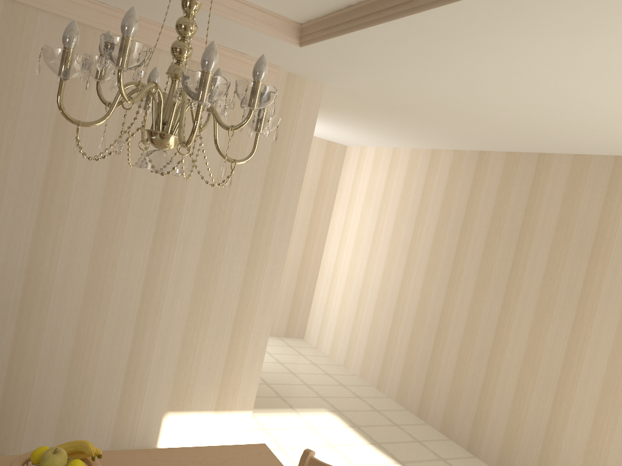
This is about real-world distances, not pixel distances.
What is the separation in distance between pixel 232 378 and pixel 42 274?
1370 mm

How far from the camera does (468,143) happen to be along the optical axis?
15.1 ft

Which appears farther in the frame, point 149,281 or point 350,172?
point 350,172

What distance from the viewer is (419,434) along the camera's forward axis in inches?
179

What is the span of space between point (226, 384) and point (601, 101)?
2.74m

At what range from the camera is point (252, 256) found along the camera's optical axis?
11.5ft

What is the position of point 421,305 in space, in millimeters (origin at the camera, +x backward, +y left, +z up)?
(-5144, -1059, -693)

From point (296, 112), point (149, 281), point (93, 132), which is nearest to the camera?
point (93, 132)

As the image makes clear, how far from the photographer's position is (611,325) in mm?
3596

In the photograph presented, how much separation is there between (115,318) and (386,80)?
6.89 feet

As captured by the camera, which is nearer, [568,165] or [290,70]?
[290,70]

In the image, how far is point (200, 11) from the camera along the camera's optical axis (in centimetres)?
259

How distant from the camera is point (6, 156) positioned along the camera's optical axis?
2752 millimetres

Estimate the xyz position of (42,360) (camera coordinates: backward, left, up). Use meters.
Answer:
(-2.99, 1.49, -0.71)

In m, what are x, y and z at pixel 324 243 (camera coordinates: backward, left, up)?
(-6.77, -0.17, -0.13)

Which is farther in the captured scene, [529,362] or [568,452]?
[529,362]

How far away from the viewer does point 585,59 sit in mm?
2114

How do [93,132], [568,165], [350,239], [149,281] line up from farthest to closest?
[350,239], [568,165], [149,281], [93,132]

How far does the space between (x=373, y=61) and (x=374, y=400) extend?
3.44m

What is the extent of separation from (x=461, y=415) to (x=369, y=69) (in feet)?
10.0

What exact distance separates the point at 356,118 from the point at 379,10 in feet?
7.84

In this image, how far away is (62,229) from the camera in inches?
115

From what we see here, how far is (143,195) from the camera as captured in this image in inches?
123
